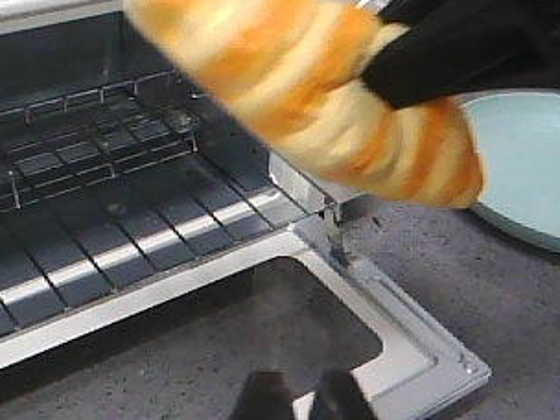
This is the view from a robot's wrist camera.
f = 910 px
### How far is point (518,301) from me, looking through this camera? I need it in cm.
~54.8 cm

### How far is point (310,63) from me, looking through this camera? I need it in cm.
~30.1 cm

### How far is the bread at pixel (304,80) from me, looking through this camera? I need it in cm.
~30.1 cm

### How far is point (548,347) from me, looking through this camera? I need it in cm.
~51.8 cm

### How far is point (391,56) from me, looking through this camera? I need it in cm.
~30.3 cm

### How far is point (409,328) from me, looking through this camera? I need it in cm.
~47.1 cm

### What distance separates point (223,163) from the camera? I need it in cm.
~56.3 cm

